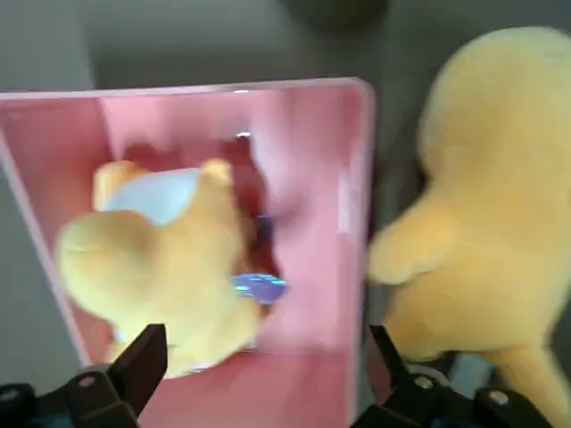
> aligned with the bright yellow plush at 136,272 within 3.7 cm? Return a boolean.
false
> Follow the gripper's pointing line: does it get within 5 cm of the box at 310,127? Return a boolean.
false
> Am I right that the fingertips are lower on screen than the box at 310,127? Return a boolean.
true
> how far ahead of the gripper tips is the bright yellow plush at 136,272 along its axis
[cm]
3.5 cm
